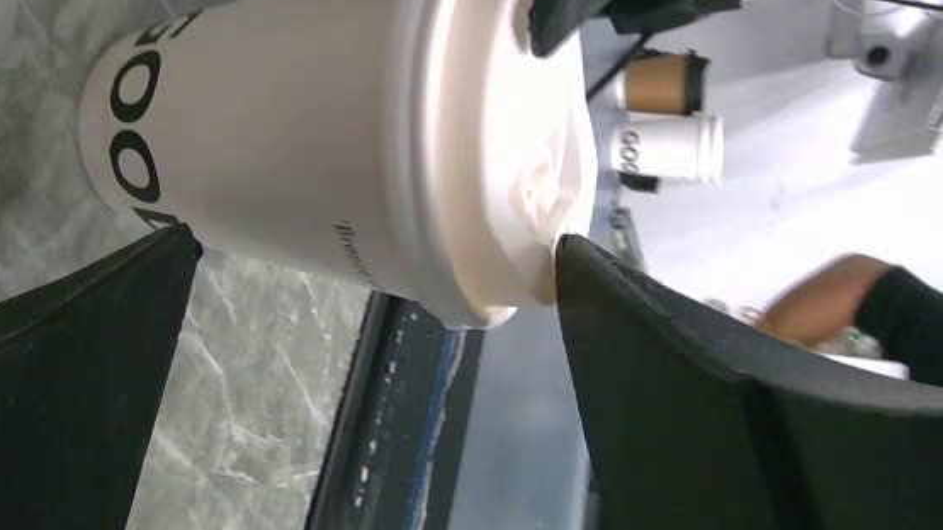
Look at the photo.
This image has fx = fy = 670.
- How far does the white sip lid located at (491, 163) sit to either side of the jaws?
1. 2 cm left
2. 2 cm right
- 2
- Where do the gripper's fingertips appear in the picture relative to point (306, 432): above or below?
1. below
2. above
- 2
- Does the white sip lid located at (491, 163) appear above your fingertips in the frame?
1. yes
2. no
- 1
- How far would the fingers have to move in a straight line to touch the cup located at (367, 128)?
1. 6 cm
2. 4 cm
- 2
